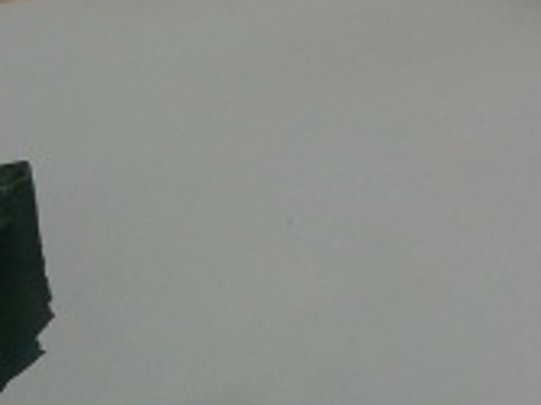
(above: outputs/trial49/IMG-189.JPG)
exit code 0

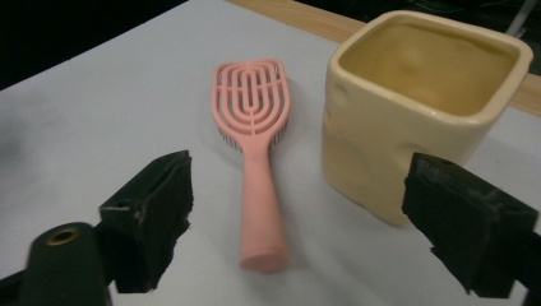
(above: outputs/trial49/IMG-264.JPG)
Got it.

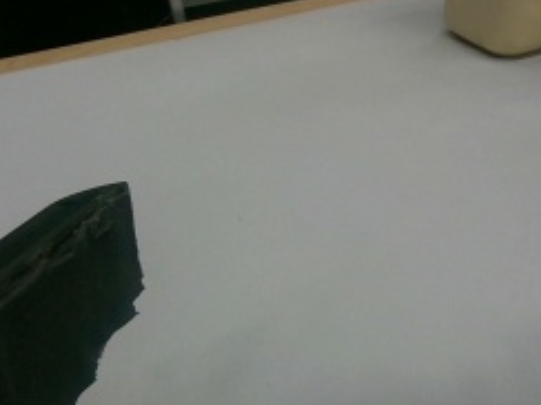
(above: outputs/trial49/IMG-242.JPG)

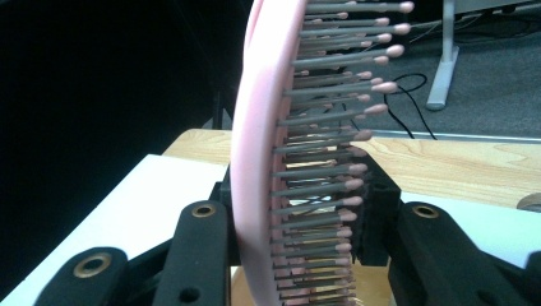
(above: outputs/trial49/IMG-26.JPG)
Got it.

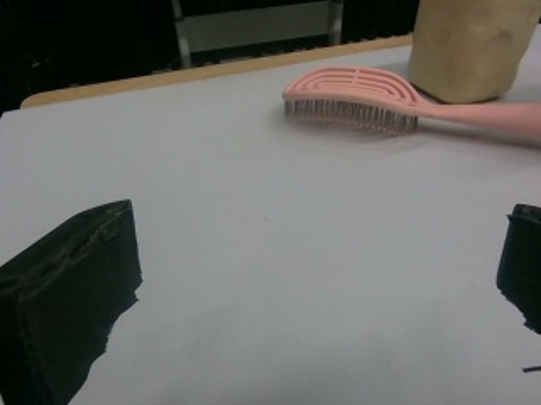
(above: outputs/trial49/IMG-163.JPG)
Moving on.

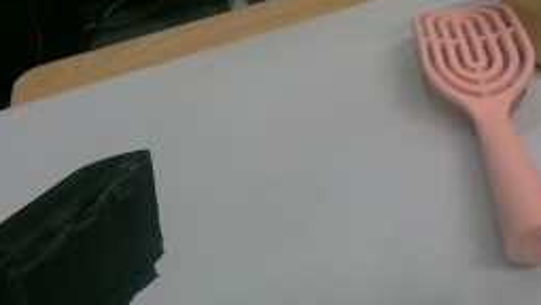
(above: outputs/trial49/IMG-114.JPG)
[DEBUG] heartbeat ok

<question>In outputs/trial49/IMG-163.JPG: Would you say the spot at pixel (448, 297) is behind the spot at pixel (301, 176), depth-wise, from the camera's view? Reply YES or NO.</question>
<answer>NO</answer>
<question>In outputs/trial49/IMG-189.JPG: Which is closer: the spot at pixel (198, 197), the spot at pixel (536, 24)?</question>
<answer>The spot at pixel (198, 197)</answer>
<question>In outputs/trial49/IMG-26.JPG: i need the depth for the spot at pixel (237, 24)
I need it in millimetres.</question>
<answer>1334 millimetres</answer>
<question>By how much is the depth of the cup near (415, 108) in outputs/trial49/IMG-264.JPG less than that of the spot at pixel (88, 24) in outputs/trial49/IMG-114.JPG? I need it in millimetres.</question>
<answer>1730 millimetres</answer>
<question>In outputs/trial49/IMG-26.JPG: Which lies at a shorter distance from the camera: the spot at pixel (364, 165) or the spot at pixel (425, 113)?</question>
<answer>The spot at pixel (364, 165)</answer>
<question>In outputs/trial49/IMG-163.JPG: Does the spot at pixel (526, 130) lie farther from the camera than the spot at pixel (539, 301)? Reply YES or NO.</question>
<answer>YES</answer>
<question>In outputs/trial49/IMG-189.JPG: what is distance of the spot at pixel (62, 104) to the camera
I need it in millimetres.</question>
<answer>316 millimetres</answer>
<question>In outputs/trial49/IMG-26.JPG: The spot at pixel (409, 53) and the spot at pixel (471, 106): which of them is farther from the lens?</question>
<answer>The spot at pixel (409, 53)</answer>
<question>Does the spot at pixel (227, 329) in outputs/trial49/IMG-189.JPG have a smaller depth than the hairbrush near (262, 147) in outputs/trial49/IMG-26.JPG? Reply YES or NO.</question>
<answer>NO</answer>
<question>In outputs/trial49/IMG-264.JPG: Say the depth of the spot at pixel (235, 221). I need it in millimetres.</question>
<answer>216 millimetres</answer>
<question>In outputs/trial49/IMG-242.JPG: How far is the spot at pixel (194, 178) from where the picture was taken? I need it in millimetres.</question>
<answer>260 millimetres</answer>
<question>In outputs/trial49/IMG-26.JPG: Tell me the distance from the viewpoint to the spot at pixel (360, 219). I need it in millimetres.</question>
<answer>81 millimetres</answer>
